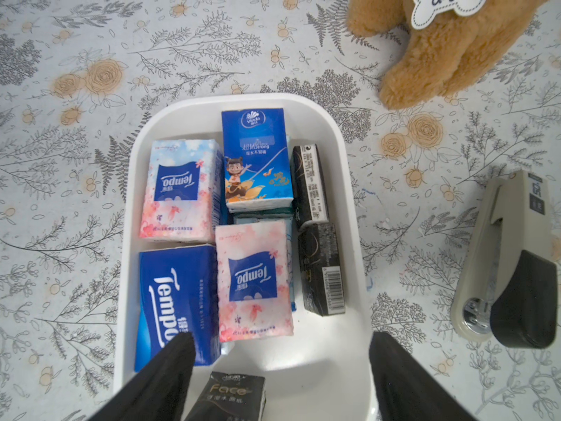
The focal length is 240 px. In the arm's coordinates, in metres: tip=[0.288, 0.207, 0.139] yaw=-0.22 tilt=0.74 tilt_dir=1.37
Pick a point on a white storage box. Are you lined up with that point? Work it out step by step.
White storage box: at (314, 366)
Where the gripper would land, going straight down: (284, 320)
Gap right in the picture ≈ 0.026 m
Gap up in the picture ≈ -0.042 m
Picture right, in the arm's axes = (cos(yaw), sin(yaw)) = (cos(-0.22), sin(-0.22)) = (0.976, -0.218)
Picture up, in the arm's axes = (-sin(yaw), cos(yaw)) = (0.218, 0.976)
Move = gap right × picture right + gap up × picture up = 0.026 × (0.976, -0.218) + (-0.042) × (0.218, 0.976) = (0.016, -0.047) m
Target = tip + move = (0.288, 0.207) + (0.016, -0.047) = (0.304, 0.160) m
Distance to move = √(0.016² + (-0.047)²) = 0.050 m
Lined up (within 0.02 m)? 0.050 ≥ 0.02, so no
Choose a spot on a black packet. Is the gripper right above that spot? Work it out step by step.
Black packet: at (319, 252)
Where the gripper would land, going straight down: (284, 320)
Gap right in the picture ≈ 0.026 m
Gap up in the picture ≈ 0.044 m
Picture right, in the arm's axes = (cos(yaw), sin(yaw)) = (cos(-0.22), sin(-0.22)) = (0.976, -0.218)
Picture up, in the arm's axes = (-sin(yaw), cos(yaw)) = (0.218, 0.976)
Move = gap right × picture right + gap up × picture up = 0.026 × (0.976, -0.218) + 0.044 × (0.218, 0.976) = (0.035, 0.037) m
Target = tip + move = (0.288, 0.207) + (0.035, 0.037) = (0.323, 0.244) m
Distance to move = √(0.035² + 0.037²) = 0.051 m
Lined up (within 0.02 m)? 0.051 ≥ 0.02, so no
